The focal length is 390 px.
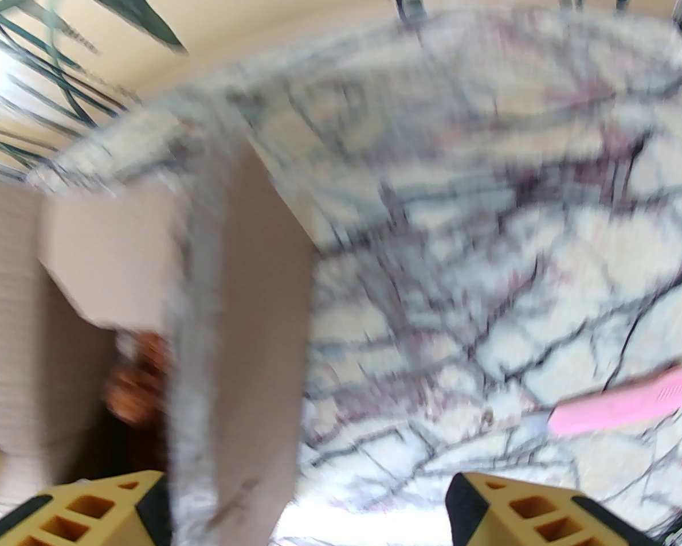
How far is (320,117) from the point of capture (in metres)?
0.339

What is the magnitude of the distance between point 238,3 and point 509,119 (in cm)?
29.6

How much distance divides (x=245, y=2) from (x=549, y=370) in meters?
0.446

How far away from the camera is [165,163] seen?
1.287 ft

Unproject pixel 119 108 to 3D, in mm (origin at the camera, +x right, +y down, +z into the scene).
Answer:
(-324, -247, 459)

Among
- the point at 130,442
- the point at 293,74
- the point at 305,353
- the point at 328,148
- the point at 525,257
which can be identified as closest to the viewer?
the point at 130,442

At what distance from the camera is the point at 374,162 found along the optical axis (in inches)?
12.45

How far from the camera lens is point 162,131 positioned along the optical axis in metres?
0.404

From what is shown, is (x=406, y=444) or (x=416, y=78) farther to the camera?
(x=416, y=78)

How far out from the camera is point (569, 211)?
0.857 feet

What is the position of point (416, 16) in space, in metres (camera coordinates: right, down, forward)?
(0.085, -0.268, 0.329)

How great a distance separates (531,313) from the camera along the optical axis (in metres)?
0.262

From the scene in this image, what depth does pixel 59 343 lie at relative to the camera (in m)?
0.176

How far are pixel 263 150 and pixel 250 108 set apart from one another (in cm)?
5.8

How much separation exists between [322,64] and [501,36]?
0.612 ft

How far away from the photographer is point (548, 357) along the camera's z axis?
0.252 meters

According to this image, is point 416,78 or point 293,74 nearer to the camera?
point 416,78

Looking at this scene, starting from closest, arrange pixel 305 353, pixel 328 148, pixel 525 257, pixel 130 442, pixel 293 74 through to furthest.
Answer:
1. pixel 130 442
2. pixel 525 257
3. pixel 305 353
4. pixel 328 148
5. pixel 293 74

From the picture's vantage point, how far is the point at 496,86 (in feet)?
0.957

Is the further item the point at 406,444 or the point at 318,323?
the point at 318,323

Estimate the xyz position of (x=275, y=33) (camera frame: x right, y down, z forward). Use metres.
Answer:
(-0.071, -0.275, 0.373)

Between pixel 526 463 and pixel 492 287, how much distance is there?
0.143 meters

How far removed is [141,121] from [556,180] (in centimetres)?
47.6
